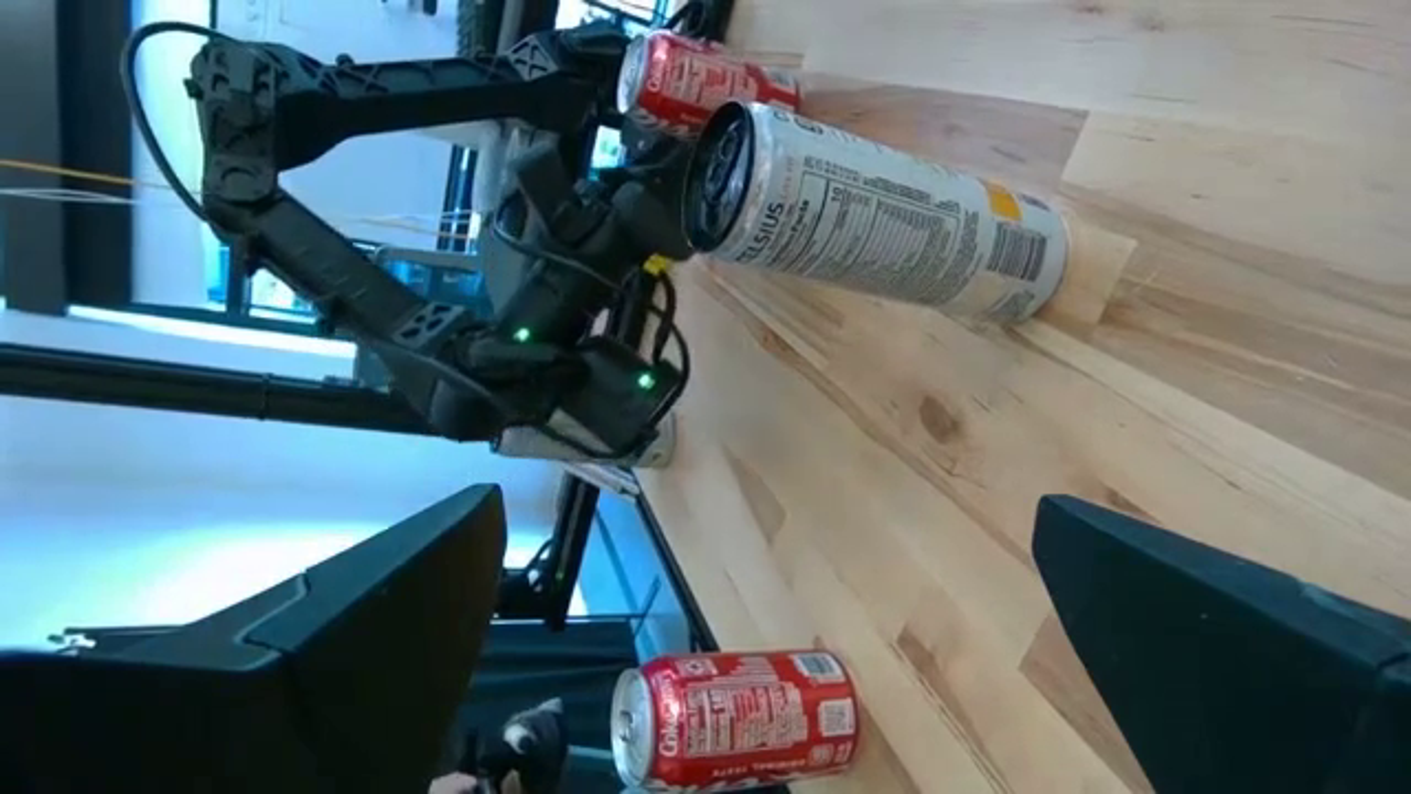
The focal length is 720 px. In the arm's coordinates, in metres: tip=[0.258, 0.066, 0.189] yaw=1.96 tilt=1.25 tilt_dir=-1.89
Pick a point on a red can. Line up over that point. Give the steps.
Red can: pixel (733, 720)
Where the gripper would land: right of the image
Gap right in the image ~ -0.247 m
Gap up in the image ~ -0.061 m
Image right, in the arm's axes = (cos(yaw), sin(yaw)) = (cos(1.96), sin(1.96)) = (-0.379, 0.925)
Image up, in the arm's axes = (-sin(yaw), cos(yaw)) = (-0.925, -0.379)
Move = gap right * image right + gap up * image up = -0.247 * (-0.379, 0.925) + (-0.061) * (-0.925, -0.379) = (0.150, -0.205) m
Target = tip + move = (0.258, 0.066) + (0.150, -0.205) = (0.408, -0.139) m
Length of the move = sqrt(0.150**2 + (-0.205)**2) = 0.254 m
Already lined up (within 0.02 m)? 0.254 >= 0.02, so no
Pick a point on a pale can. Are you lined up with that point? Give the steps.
Pale can: pixel (816, 206)
Where the gripper would land: right of the image
Gap right in the image ~ -0.088 m
Gap up in the image ~ 0.124 m
Image right, in the arm's axes = (cos(yaw), sin(yaw)) = (cos(1.96), sin(1.96)) = (-0.379, 0.925)
Image up, in the arm's axes = (-sin(yaw), cos(yaw)) = (-0.925, -0.379)
Move = gap right * image right + gap up * image up = -0.088 * (-0.379, 0.925) + 0.124 * (-0.925, -0.379) = (-0.081, -0.128) m
Target = tip + move = (0.258, 0.066) + (-0.081, -0.128) = (0.177, -0.062) m
Length of the move = sqrt((-0.081)**2 + (-0.128)**2) = 0.151 m
Lined up (within 0.02 m)? 0.151 >= 0.02, so no
